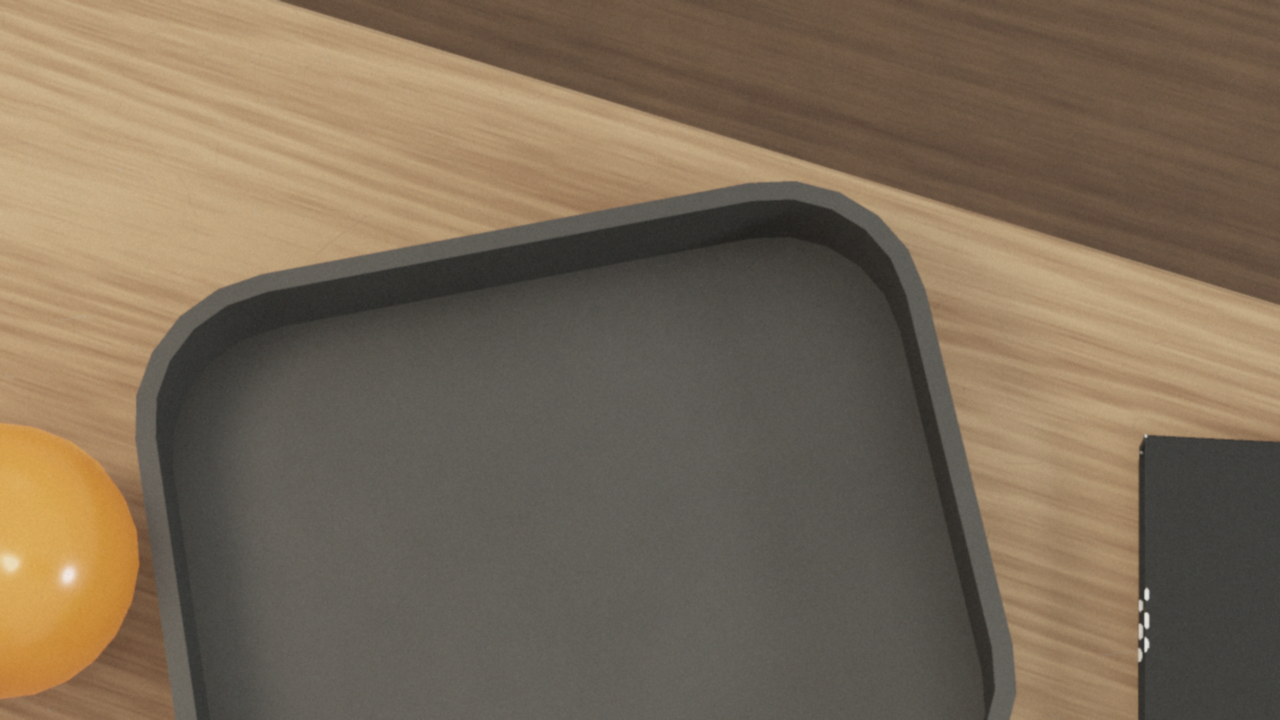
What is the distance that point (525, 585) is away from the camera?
839 millimetres

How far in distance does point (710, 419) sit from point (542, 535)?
61 millimetres

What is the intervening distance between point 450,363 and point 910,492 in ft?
0.464

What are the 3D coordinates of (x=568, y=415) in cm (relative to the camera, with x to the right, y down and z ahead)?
(-2.1, 1.6, 85.6)

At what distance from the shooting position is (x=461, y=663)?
2.727 ft

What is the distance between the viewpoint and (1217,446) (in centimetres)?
83.8

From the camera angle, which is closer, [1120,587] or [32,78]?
[1120,587]

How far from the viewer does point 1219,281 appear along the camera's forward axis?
1828 millimetres

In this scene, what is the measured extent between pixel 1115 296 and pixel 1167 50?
1.050 meters

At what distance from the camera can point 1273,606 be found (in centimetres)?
82.2

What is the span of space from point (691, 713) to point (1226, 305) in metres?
0.203

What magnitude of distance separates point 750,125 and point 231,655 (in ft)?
3.545

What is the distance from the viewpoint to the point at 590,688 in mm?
828

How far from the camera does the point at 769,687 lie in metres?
0.827

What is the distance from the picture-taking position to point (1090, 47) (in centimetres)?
188.5

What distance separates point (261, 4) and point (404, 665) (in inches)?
8.61

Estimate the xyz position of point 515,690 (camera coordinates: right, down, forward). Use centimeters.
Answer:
(-3.6, 9.4, 82.8)

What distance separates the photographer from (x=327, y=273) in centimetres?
84.1

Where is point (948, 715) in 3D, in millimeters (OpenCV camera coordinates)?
(88, 101, 823)
